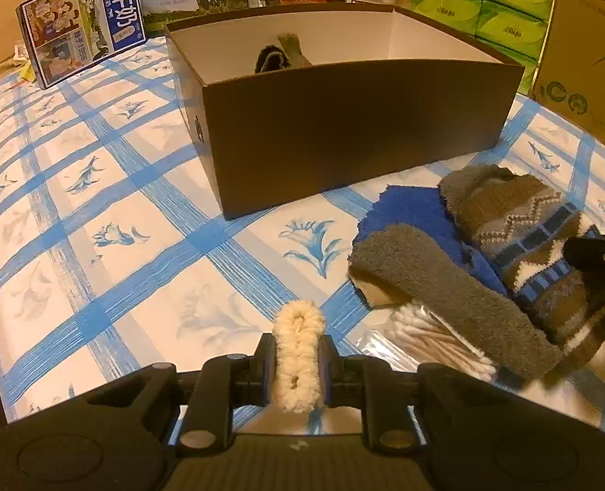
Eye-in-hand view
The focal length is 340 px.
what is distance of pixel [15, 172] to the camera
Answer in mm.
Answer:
About 331 millimeters from the camera.
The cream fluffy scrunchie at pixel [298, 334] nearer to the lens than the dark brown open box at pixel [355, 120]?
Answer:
yes
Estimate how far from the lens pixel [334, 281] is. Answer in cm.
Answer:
It's 23.8 centimeters away.
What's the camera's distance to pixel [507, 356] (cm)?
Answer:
17.0 centimeters or so.
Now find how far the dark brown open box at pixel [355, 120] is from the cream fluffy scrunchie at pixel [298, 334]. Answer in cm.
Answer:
It's about 17.4 centimeters.
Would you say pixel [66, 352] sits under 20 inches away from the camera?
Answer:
yes
